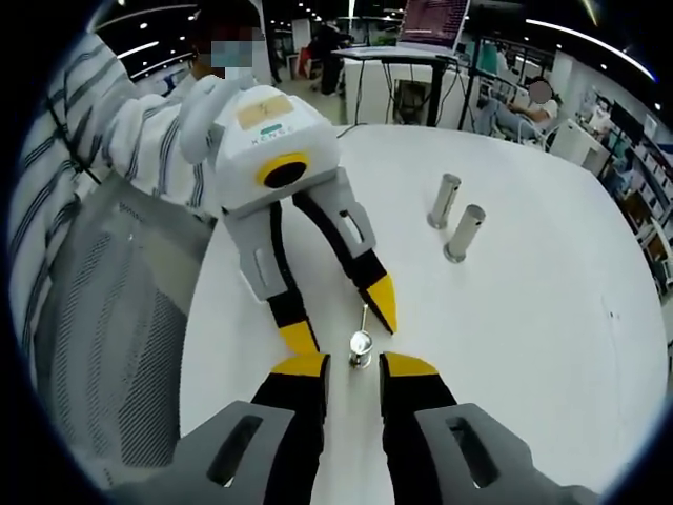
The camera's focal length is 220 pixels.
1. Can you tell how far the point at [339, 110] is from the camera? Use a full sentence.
From the lens, the point at [339, 110] is about 235.7 centimetres away.
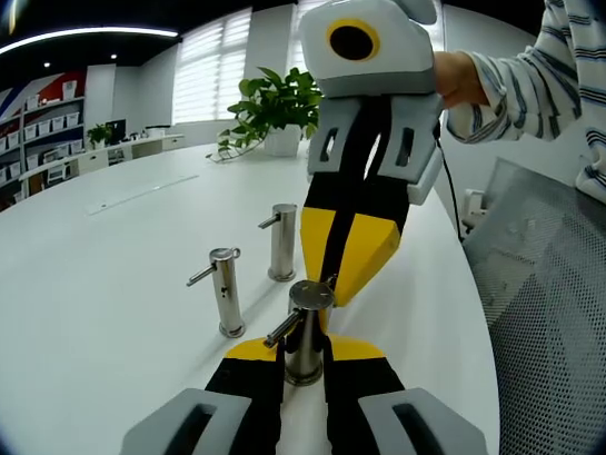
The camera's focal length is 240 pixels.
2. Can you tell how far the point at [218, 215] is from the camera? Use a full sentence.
From the lens, the point at [218, 215] is about 32.6 centimetres away.
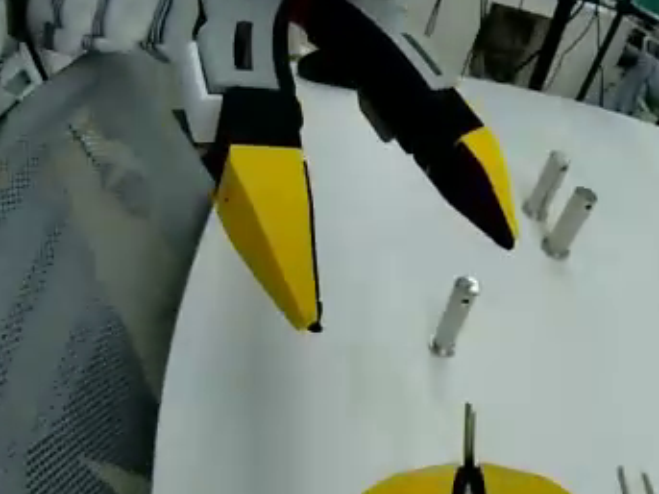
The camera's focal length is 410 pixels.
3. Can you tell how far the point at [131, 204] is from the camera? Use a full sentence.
From the lens, the point at [131, 204] is about 27.8 centimetres away.
